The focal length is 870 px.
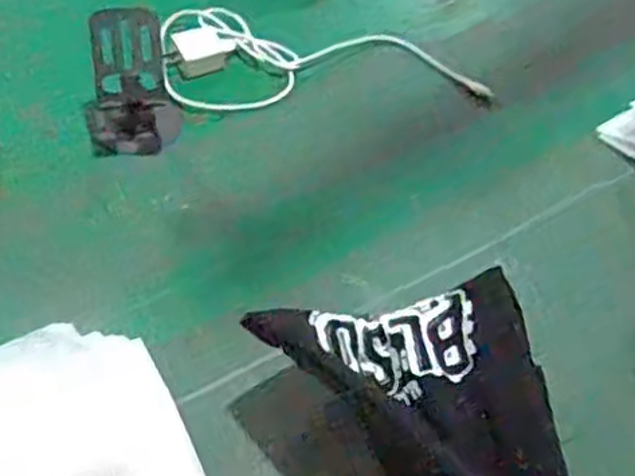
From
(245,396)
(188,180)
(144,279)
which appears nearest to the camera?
(245,396)

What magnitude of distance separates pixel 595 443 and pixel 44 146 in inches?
19.73

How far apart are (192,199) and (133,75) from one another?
116 millimetres

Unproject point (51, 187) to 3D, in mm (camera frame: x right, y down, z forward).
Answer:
(-222, -43, 714)

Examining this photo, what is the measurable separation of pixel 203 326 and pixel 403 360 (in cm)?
15.2

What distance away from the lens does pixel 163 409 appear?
0.560 m

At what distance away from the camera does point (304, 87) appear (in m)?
0.806

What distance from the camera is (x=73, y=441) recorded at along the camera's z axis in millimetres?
532

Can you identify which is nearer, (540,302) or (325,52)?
(540,302)

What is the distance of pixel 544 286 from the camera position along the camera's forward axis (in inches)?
26.96

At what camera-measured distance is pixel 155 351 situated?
62.2 cm

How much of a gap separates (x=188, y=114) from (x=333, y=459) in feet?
1.148

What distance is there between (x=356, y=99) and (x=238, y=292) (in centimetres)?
24.3

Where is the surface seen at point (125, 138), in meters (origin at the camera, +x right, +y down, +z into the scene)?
(-0.165, -0.085, 0.738)

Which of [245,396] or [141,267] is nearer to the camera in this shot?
[245,396]

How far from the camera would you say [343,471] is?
0.569 metres

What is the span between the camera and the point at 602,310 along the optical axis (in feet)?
2.205

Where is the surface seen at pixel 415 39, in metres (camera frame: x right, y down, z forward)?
(0.096, -0.196, 0.862)

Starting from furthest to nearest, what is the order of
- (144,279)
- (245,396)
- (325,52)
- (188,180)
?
(325,52), (188,180), (144,279), (245,396)

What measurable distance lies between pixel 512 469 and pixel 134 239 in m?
0.337

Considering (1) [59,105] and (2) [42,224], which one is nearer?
(2) [42,224]

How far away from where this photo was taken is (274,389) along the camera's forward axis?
1.961 ft

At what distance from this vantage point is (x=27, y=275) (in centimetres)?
66.3
